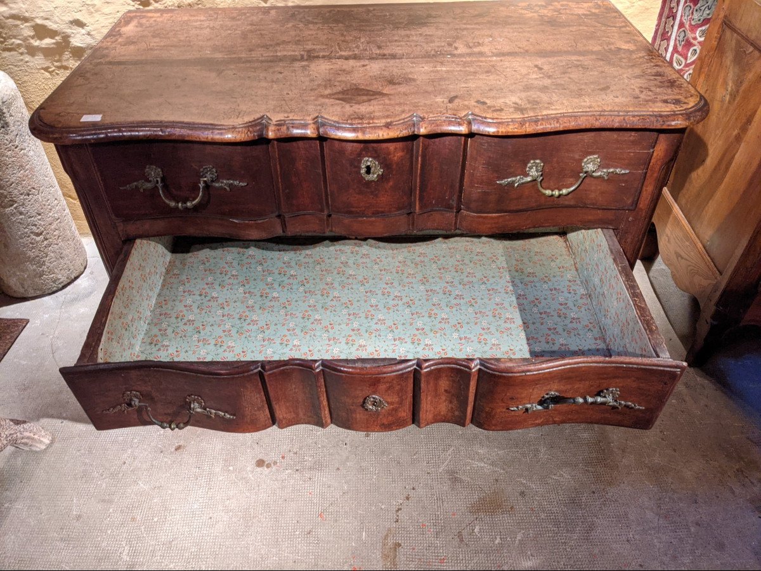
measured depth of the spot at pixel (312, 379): 1.19 m.
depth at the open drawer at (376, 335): 1.40 m.
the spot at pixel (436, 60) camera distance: 1.37 m.
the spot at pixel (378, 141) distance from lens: 1.23 m.
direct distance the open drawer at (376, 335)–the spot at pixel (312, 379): 0.24 m.
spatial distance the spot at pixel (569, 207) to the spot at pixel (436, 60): 0.36 m.
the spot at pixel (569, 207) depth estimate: 1.35 m.
